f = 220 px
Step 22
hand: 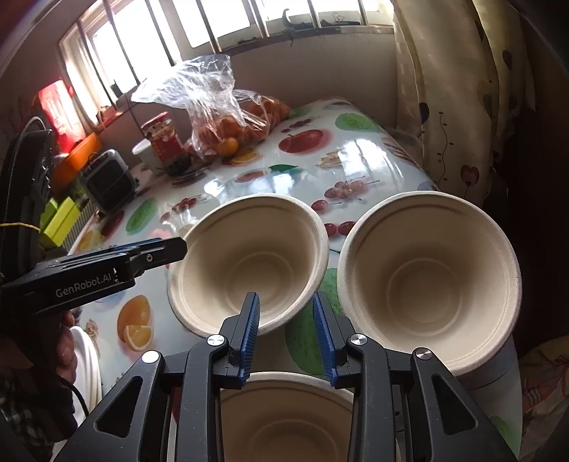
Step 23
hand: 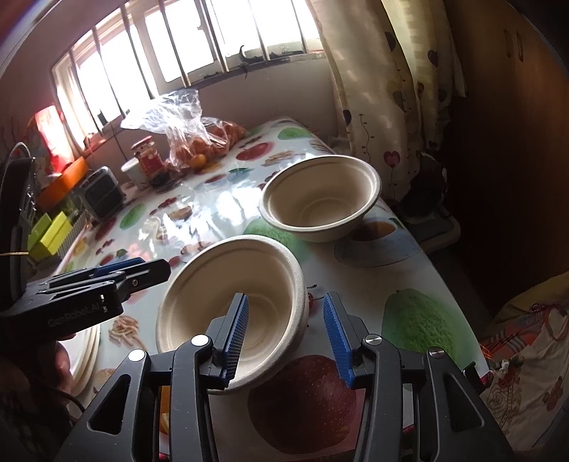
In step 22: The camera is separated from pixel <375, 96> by 492 mm.
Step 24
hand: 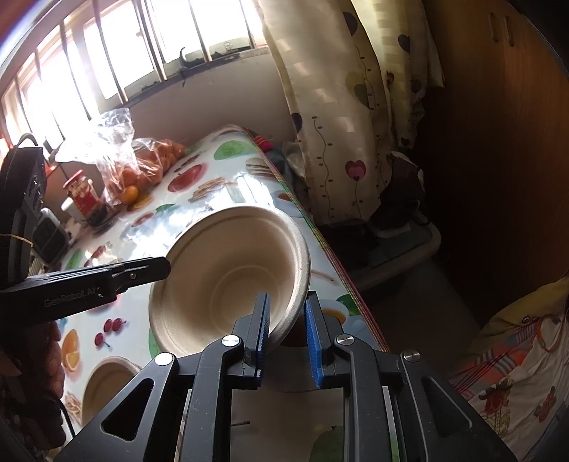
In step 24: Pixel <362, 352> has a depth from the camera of 70 mm.
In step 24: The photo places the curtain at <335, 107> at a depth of 338 mm.
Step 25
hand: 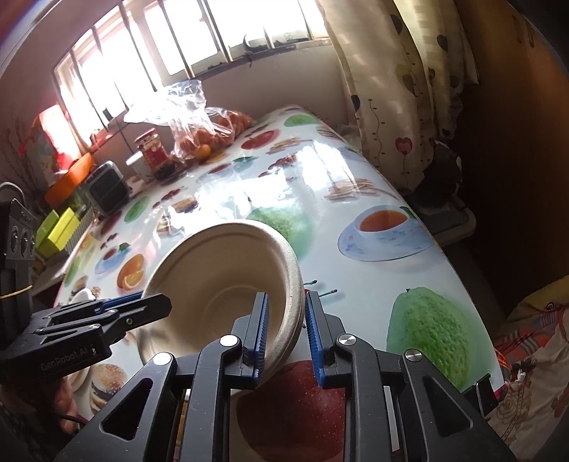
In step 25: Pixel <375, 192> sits 227 mm from the camera.
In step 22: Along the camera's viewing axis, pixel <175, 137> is 369 mm out.
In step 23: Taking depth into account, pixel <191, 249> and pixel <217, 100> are 578 mm apart.
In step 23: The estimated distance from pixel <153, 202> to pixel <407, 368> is 535 mm.
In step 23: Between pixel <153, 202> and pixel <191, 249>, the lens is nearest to pixel <191, 249>.
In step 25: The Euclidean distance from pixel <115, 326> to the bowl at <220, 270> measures 98 mm.
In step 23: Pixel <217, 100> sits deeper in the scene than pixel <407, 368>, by 529 mm.
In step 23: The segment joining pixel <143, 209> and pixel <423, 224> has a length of 804 mm.
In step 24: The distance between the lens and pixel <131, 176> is 367 mm.
